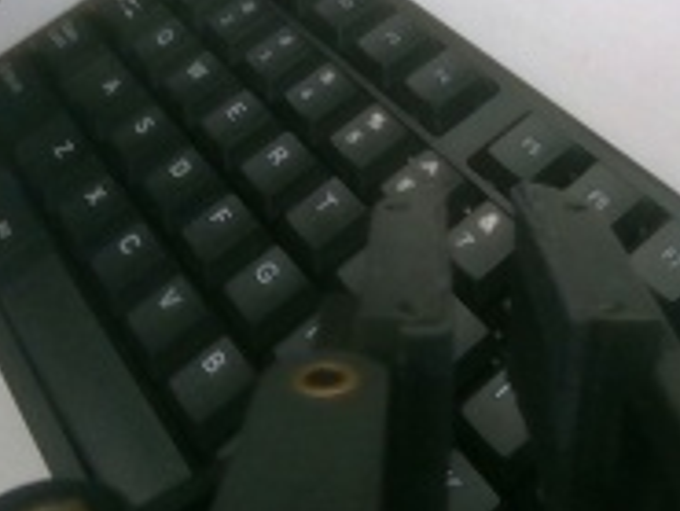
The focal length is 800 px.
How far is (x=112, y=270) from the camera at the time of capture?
0.582 ft

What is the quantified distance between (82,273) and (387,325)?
0.412 feet

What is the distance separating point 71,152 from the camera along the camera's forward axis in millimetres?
199

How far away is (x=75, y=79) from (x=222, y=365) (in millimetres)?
99

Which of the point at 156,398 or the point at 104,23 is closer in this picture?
the point at 156,398

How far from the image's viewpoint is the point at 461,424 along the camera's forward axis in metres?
0.142

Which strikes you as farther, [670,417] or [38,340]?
[38,340]

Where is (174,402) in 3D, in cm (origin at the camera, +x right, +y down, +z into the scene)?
(-3.2, 2.8, 16.1)

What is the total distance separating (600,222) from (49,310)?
12.6cm

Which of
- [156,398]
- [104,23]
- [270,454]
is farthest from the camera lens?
[104,23]

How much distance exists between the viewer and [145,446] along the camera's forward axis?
156 mm

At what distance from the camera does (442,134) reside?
0.175 meters

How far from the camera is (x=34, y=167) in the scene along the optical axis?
0.655 feet

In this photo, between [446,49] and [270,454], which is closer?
[270,454]

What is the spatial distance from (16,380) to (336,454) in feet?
0.436

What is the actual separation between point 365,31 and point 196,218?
0.207ft

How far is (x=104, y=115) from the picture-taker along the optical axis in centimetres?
20.3

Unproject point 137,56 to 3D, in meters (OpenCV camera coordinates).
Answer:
(-0.053, -0.052, 0.211)

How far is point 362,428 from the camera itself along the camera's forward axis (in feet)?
0.211

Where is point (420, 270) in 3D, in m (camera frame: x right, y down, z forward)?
(0.009, 0.002, 0.086)

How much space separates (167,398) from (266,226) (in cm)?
4.1

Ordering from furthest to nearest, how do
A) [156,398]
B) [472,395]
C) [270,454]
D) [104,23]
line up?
[104,23]
[156,398]
[472,395]
[270,454]

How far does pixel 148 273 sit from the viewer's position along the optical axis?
0.175 m
